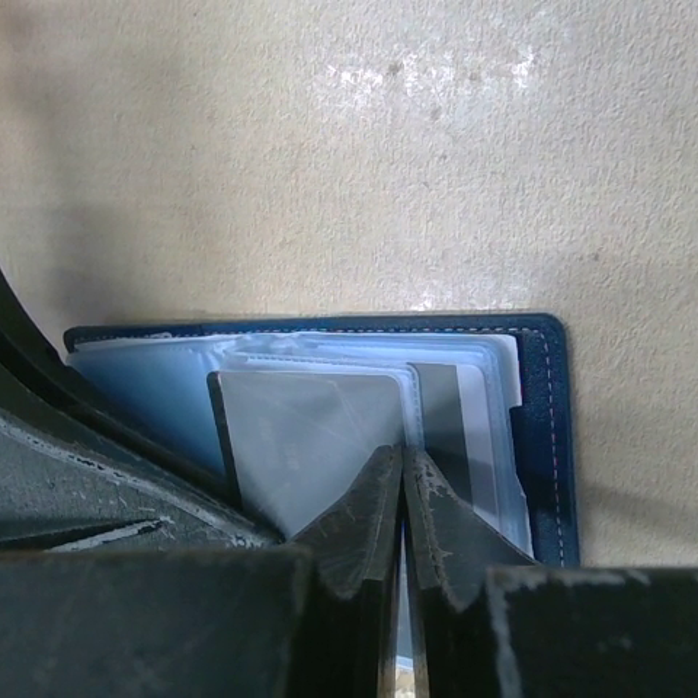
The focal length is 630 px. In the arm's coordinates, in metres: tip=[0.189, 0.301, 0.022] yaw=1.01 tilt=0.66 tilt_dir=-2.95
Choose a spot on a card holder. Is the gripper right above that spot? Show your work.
Card holder: pixel (544, 413)
Where the gripper would land: (431, 444)
Error right in the picture ≈ 0.029 m
Error up in the picture ≈ 0.016 m
Picture right, in the arm's axes = (cos(yaw), sin(yaw)) = (cos(1.01), sin(1.01)) = (0.532, 0.847)
Picture up, in the arm's axes = (-sin(yaw), cos(yaw)) = (-0.847, 0.532)
Move = error right * picture right + error up * picture up = 0.029 * (0.532, 0.847) + 0.016 * (-0.847, 0.532) = (0.002, 0.033) m
New position = tip + move = (0.189, 0.301) + (0.002, 0.033) = (0.191, 0.334) m
Distance to move = sqrt(0.002^2 + 0.033^2) = 0.033 m
Lined up (within 0.02 m)? 0.033 >= 0.02, so no
